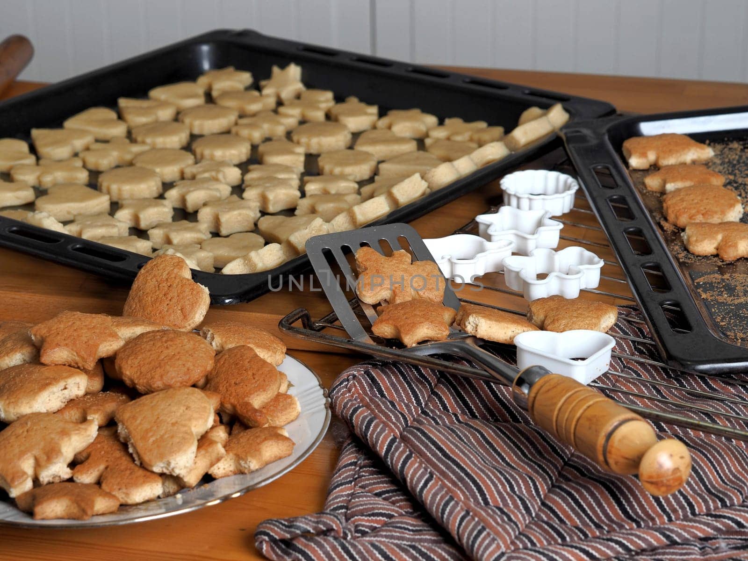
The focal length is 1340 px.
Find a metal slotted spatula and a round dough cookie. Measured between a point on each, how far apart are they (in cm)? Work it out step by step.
Metal slotted spatula: at (527, 385), depth: about 69.8 cm
Round dough cookie: at (164, 361), depth: about 73.1 cm
Gap in the image plane: about 19.5 cm
Depth gap = 73.1 - 69.8 = 3.3 cm
Straight-line distance = sqrt(gap in the image plane^2 + depth gap^2) = sqrt(19.5^2 + 3.3^2) = 19.8 cm
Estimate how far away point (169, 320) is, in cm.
80.6
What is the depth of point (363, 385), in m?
0.779
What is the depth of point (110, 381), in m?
0.770
